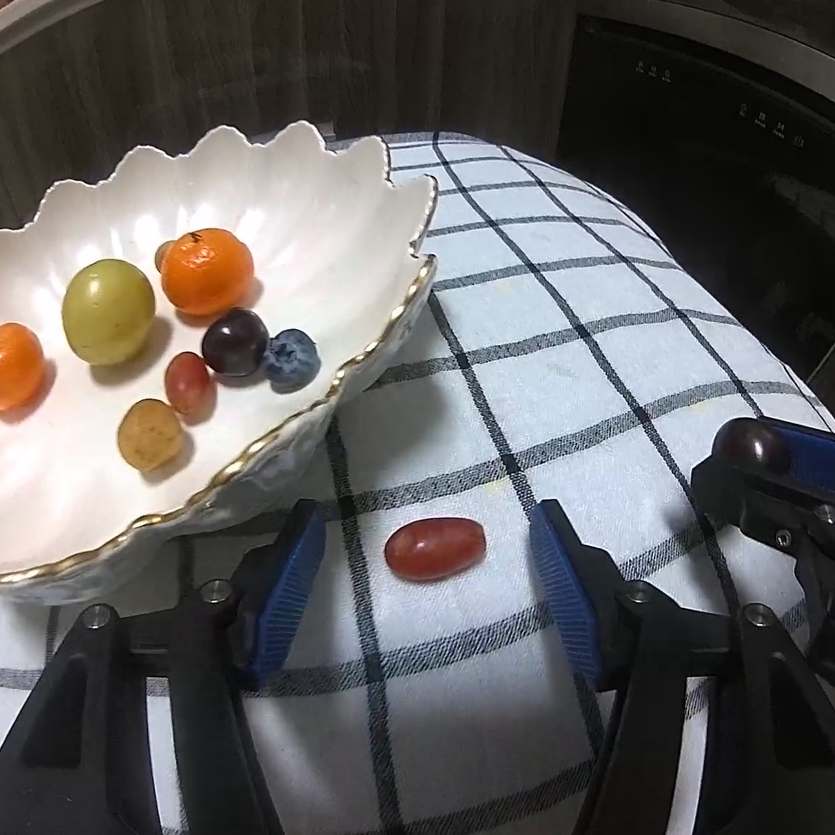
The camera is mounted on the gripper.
Input: Suppose the photo fades out column by column, beginning on the left. Is the green fruit located at 107,303 gone before the middle of the picture?
Output: yes
Input: If the robot finishes with the dark plum-coloured fruit located at 233,347 and moves on to the green fruit located at 107,303, is its sideways motion in the image to the left or right?
Output: left
Input: For the blue-and-white checked cloth located at 567,364 to come late in a sideways sweep across the picture, which side should the sweep start on, left or right?
Output: left
Input: Where would you grab the blue-and-white checked cloth located at 567,364, its left or right side, to pull it out toward the nearest side edge of the image?
Output: right
